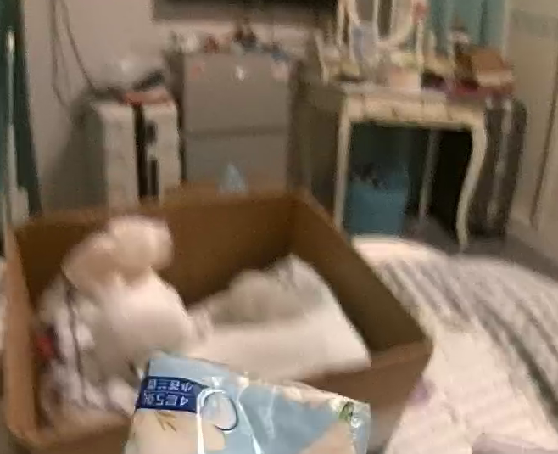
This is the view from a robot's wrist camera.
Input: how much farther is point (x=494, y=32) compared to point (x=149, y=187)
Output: 0.73 m
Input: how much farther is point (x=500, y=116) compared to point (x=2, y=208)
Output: 0.33 m
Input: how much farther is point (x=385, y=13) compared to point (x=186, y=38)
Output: 0.36 m
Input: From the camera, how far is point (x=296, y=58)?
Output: 2.19 m
